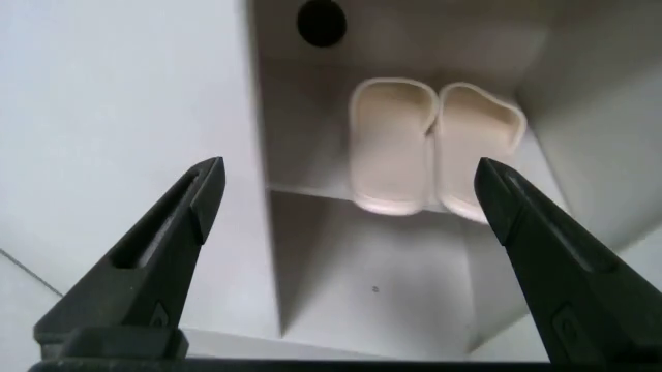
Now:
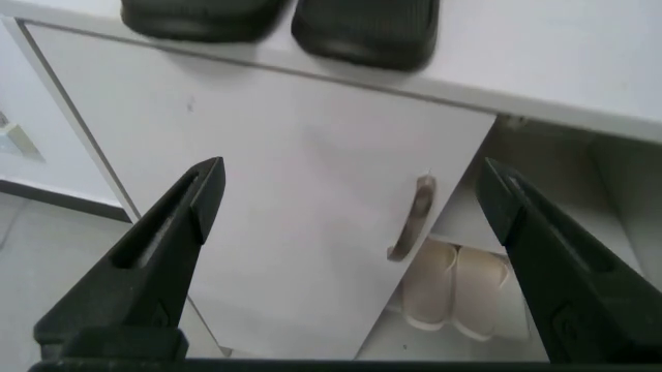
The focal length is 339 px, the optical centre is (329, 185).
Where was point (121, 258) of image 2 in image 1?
on the gripper
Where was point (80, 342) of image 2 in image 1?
on the gripper
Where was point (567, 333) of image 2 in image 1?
on the gripper
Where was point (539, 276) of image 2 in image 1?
on the gripper
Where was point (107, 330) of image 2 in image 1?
on the gripper
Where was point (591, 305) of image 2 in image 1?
on the gripper
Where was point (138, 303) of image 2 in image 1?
on the gripper
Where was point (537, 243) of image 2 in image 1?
on the gripper
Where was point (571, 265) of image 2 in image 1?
on the gripper
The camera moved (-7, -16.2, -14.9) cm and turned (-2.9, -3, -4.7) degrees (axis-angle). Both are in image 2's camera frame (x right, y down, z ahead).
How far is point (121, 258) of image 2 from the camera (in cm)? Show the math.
Same point in image 1: it moves with the camera, so can't triangulate
Estimated depth ≈ 7.5 cm
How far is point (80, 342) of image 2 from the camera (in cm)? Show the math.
Same point in image 1: it moves with the camera, so can't triangulate
Estimated depth ≈ 5.6 cm
